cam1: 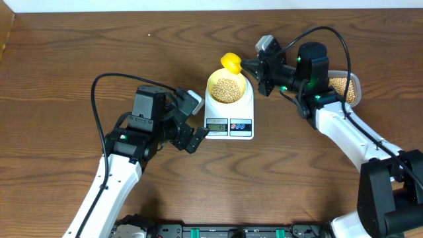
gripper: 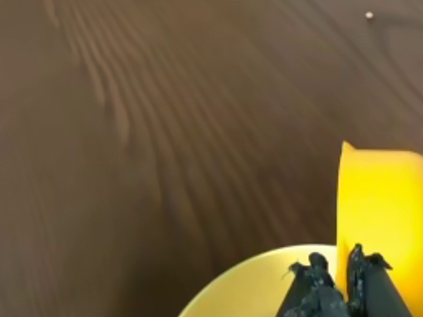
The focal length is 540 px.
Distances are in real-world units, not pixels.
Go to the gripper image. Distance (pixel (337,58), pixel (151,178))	18.4 centimeters
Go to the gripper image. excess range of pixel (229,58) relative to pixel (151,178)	7.6 centimeters
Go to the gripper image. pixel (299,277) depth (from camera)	9.4 centimeters
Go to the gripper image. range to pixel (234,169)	39.8 centimeters
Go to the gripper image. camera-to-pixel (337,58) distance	45.3 centimeters
